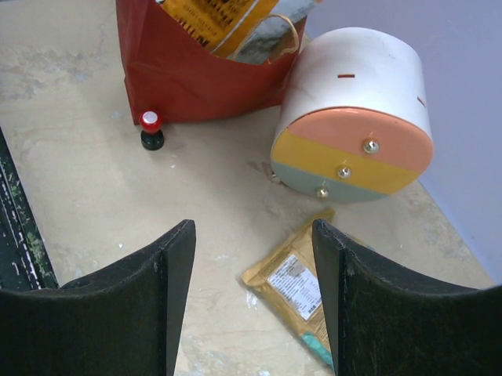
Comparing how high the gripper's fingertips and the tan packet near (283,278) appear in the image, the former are higher.
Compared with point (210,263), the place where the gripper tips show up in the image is higher.
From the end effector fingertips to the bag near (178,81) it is 0.37 m.
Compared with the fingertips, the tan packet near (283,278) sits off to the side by 0.04 m right.
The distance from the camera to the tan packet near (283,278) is 0.49 m.
